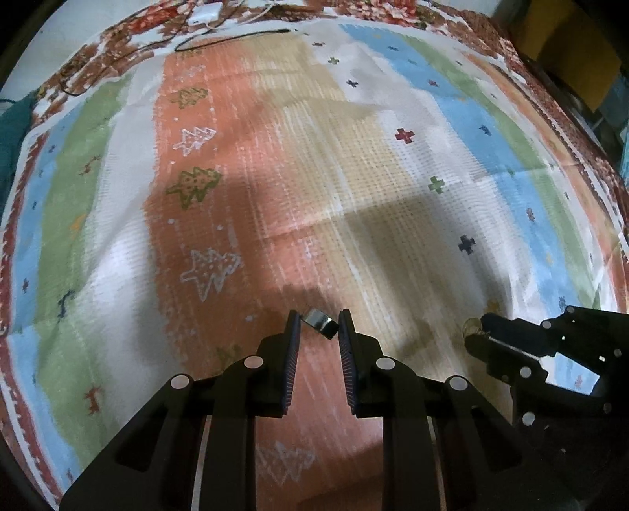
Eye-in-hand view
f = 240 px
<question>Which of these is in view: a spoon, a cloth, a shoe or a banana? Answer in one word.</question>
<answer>Cloth</answer>
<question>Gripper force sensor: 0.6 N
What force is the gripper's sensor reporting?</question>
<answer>The sensor is reporting a force of 0.6 N.</answer>
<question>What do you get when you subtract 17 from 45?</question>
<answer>Subtracting 17 from 45 gives 28.</answer>
<question>Quick one: depth of the striped cloth at (354, 177)? Answer in cm. Digits only.</question>
<answer>17.9</answer>
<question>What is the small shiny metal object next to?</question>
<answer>It is next to the tips of the black gripper's fingers.</answer>
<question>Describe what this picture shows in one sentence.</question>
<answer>A black robotic gripper reaches over a colourful striped cloth printed with little trees, stars and crosses, with a small shiny metal object at its fingertips.</answer>
